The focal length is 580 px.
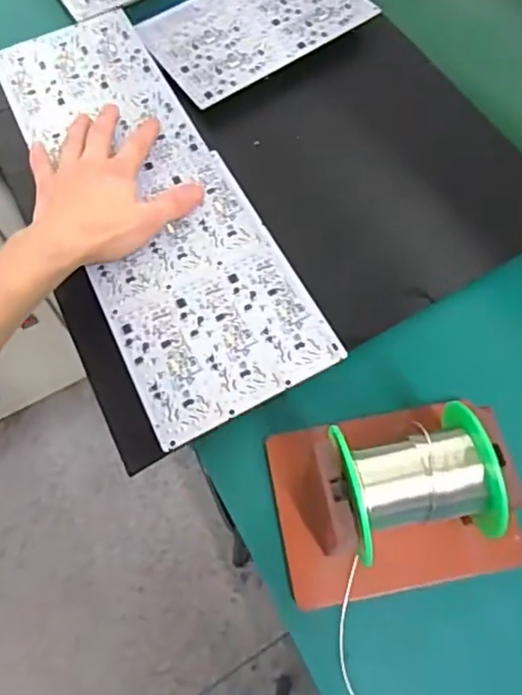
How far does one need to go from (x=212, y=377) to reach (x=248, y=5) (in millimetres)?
385

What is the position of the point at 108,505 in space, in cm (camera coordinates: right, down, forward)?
(-27.5, 27.5, 109.7)

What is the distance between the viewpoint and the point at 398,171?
47.9 centimetres

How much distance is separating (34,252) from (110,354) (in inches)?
3.46

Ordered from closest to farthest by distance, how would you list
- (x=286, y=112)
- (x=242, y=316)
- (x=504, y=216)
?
(x=242, y=316) < (x=504, y=216) < (x=286, y=112)

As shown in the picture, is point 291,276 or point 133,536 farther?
point 133,536

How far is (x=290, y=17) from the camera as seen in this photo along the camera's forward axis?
52.3 cm

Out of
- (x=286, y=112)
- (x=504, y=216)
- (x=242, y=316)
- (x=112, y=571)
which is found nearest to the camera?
(x=242, y=316)

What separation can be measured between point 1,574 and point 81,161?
870mm

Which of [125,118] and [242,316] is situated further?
[125,118]

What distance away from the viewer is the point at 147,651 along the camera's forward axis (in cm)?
102.1

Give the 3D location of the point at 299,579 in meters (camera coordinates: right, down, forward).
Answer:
(0.022, 0.133, 0.368)

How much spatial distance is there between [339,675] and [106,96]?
46.6 cm

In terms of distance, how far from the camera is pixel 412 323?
1.389ft

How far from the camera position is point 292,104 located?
0.504 metres

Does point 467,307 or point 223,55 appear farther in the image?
point 223,55

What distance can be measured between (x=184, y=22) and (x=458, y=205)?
320mm

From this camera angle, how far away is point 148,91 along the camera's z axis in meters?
0.494

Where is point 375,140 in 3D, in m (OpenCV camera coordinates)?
(0.101, -0.184, 0.490)

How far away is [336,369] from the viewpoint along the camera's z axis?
0.402 m

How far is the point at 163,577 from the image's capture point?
104.9cm

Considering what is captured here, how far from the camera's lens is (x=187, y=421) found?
387mm

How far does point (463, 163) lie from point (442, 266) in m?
0.101
